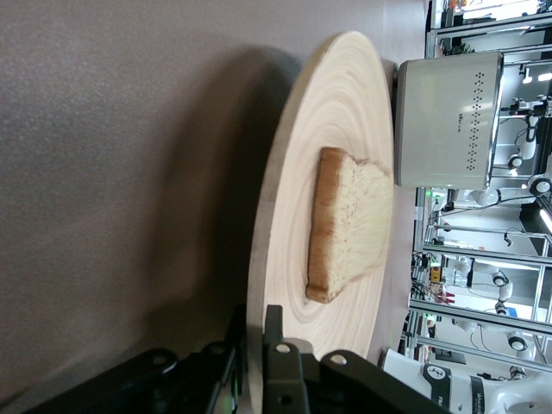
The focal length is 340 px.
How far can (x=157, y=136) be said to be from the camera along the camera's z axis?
0.135 m

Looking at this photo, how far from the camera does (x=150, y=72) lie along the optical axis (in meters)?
0.130

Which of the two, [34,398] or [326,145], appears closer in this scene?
[34,398]

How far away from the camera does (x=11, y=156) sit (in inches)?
3.56

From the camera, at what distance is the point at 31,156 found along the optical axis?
9.4 centimetres

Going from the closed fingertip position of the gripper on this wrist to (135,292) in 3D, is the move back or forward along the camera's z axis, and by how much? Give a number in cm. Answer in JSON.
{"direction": "back", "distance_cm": 3.3}

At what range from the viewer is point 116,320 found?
124mm

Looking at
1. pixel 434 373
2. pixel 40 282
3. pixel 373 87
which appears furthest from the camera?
pixel 434 373

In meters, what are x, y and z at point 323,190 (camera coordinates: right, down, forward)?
(0.033, -0.015, 0.243)

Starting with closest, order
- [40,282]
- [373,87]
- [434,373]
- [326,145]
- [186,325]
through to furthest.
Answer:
[40,282] < [186,325] < [326,145] < [373,87] < [434,373]

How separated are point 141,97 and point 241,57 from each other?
0.077 m

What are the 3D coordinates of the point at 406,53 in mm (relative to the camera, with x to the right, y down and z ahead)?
(300, -369, 779)

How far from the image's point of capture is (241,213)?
194 mm

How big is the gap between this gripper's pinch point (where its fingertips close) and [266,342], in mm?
41

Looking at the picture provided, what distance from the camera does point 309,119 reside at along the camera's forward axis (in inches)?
8.27

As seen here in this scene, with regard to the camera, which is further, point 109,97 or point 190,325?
point 190,325

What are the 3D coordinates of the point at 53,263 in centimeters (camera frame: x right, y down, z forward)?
(-6.9, 1.6, 10.2)

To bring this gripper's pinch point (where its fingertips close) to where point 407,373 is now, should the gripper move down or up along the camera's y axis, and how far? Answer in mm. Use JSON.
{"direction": "down", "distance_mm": 305}

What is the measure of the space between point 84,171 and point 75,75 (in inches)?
1.18

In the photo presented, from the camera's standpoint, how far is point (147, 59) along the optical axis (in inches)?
5.02

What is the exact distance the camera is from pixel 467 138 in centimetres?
59.3

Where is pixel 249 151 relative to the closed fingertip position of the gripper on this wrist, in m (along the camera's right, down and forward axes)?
(-0.007, -0.097, 0.034)

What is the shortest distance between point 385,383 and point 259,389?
0.196 feet

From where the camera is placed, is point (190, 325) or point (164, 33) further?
point (190, 325)

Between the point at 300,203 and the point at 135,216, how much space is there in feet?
0.398

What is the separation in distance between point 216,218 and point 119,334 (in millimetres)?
71
